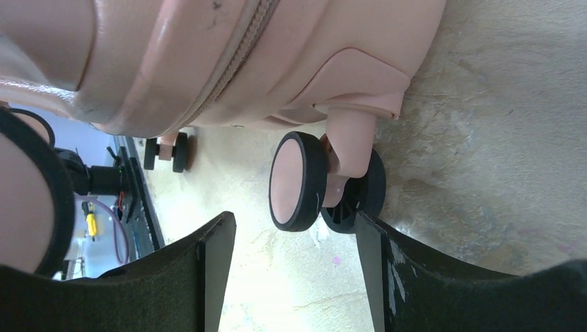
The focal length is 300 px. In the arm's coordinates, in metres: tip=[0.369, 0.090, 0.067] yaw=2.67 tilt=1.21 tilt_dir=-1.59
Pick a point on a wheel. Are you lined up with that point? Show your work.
Wheel: pixel (300, 162)
Where the gripper would land if it went straight down: (295, 223)
Gap right in the image: about 0.011 m
Gap up in the image: about 0.028 m
Image right, in the arm's axes = (cos(yaw), sin(yaw)) = (cos(2.67), sin(2.67)) = (-0.891, 0.454)
Image up, in the arm's axes = (-sin(yaw), cos(yaw)) = (-0.454, -0.891)
Move = gap right * image right + gap up * image up = 0.011 * (-0.891, 0.454) + 0.028 * (-0.454, -0.891) = (-0.023, -0.020) m
Target = tip + move = (0.369, 0.090) + (-0.023, -0.020) = (0.346, 0.070) m
Distance to move = sqrt((-0.023)^2 + (-0.020)^2) = 0.030 m
Lined up (within 0.02 m)? 0.030 >= 0.02, so no
